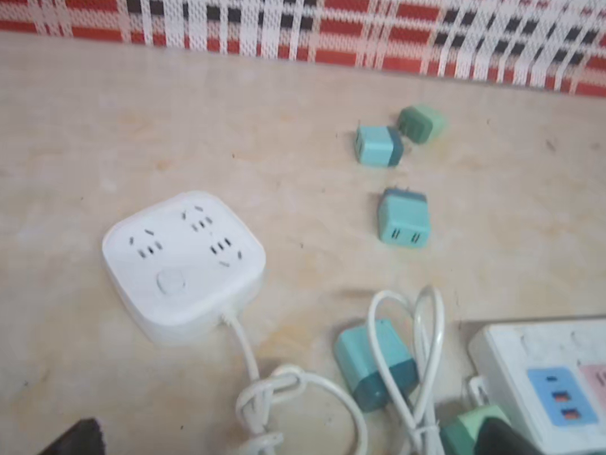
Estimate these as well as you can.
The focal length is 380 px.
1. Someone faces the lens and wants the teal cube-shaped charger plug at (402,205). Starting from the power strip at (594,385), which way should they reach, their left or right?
right
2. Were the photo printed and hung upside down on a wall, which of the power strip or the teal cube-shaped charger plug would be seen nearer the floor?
the teal cube-shaped charger plug
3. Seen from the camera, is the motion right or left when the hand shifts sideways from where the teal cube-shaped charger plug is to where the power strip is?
right
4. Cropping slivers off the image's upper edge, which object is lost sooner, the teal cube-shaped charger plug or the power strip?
the teal cube-shaped charger plug
